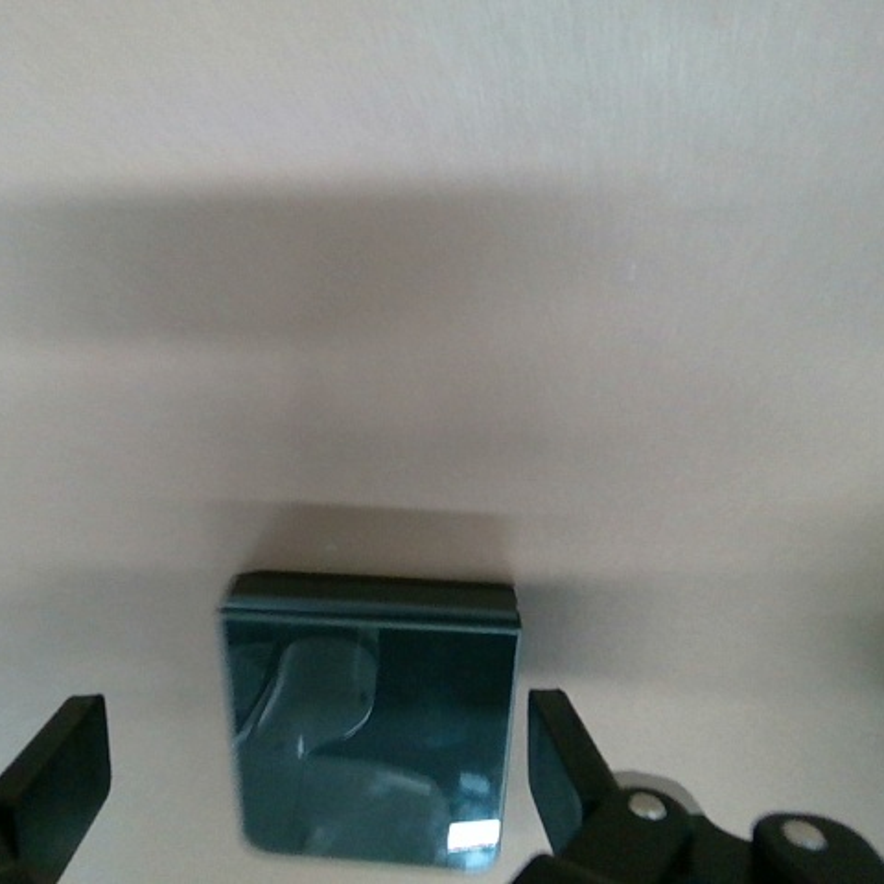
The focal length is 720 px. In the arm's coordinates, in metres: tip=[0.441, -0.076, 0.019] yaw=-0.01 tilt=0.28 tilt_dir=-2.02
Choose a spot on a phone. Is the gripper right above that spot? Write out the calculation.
Phone: pixel (371, 719)
Spot straight below the gripper: (325, 673)
Offset right in the picture ≈ 0.011 m
Offset up in the picture ≈ -0.014 m
Picture right, in the arm's axes = (cos(yaw), sin(yaw)) = (cos(-0.01), sin(-0.01)) = (1.000, -0.010)
Picture up, in the arm's axes = (-sin(yaw), cos(yaw)) = (0.010, 1.000)
Move = offset right × picture right + offset up × picture up = 0.011 × (1.000, -0.010) + (-0.014) × (0.010, 1.000) = (0.011, -0.014) m
Target = tip + move = (0.441, -0.076) + (0.011, -0.014) = (0.452, -0.090) m
Distance to move = √(0.011² + (-0.014)²) = 0.018 m
Lined up (within 0.02 m)? 0.018 < 0.02, so yes
